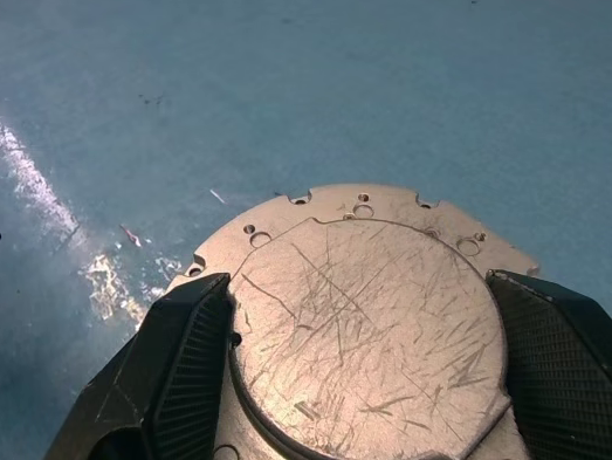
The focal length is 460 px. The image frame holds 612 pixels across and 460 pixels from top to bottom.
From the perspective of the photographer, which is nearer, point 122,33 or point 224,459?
point 224,459

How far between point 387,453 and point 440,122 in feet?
0.532

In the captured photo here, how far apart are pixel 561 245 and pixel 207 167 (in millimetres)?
141

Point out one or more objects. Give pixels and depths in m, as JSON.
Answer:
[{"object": "lid", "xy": [359, 329], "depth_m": 0.092}]

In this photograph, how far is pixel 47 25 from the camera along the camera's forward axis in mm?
291

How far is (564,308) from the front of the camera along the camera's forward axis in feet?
0.251

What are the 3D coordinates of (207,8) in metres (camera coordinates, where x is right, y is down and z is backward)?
(-0.062, -0.139, -0.289)

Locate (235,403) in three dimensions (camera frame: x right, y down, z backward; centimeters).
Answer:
(-1.3, 3.3, -8.8)

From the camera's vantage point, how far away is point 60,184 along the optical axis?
197mm

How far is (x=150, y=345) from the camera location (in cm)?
7.2

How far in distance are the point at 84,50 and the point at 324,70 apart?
5.68 inches

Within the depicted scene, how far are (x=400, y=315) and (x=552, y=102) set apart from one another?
0.170m

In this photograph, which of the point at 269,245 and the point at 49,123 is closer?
the point at 269,245

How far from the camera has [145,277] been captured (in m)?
0.163

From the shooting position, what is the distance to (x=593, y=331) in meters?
0.071

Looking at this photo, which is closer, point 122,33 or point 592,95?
point 592,95

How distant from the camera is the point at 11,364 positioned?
0.146m

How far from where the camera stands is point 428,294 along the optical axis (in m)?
0.096
